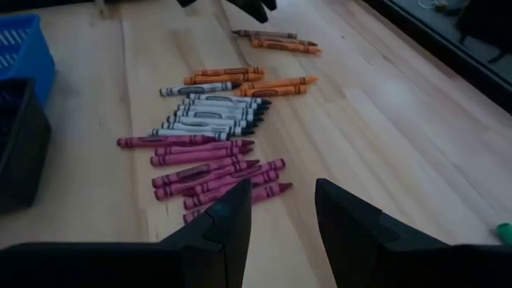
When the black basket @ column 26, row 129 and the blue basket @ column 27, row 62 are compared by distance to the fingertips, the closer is the black basket.
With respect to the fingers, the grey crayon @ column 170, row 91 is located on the left.
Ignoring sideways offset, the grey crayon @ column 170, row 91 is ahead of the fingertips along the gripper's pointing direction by 19.2cm.
